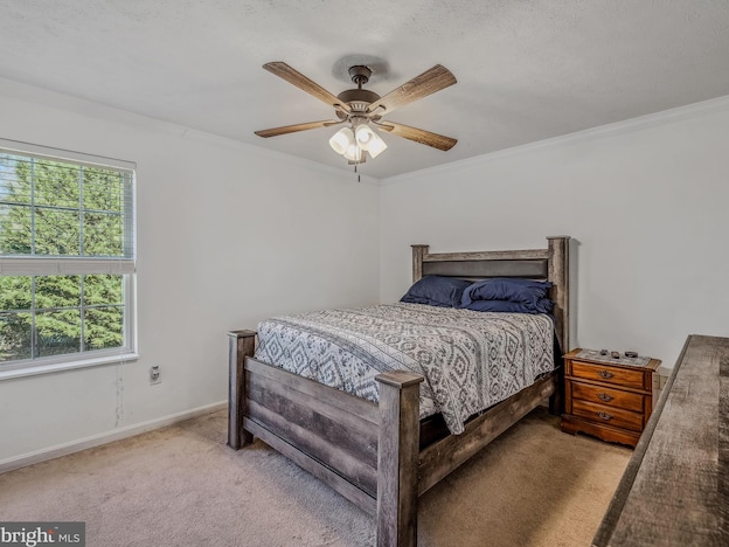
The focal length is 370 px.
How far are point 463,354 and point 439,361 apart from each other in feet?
0.70

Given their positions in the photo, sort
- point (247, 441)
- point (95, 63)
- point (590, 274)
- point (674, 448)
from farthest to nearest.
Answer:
point (590, 274), point (247, 441), point (95, 63), point (674, 448)

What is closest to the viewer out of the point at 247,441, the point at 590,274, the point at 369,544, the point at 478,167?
the point at 369,544

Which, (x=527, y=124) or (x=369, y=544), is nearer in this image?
(x=369, y=544)

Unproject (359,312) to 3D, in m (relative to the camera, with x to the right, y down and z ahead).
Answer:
(-0.04, 0.33, 3.16)

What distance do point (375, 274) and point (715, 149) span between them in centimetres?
337

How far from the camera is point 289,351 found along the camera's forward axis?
7.70 ft

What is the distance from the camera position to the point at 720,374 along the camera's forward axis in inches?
55.9

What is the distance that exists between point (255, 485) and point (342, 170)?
3322 millimetres

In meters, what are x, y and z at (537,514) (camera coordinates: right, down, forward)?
(0.89, 1.24, 1.91)

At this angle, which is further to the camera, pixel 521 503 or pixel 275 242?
pixel 275 242

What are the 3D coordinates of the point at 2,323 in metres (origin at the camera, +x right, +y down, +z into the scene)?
(-2.32, 0.32, 2.41)

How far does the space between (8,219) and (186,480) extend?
6.59 feet

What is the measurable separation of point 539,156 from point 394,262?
2050 millimetres

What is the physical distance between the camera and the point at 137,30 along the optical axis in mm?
1849

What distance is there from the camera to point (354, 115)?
2137 millimetres

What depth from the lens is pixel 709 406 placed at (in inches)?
42.2

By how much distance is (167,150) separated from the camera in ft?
9.93

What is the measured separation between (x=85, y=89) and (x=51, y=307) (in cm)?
149

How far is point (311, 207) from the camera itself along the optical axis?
4064 mm

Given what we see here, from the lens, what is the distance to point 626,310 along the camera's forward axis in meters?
3.00

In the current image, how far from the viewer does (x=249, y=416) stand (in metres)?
2.59

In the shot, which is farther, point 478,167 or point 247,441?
point 478,167
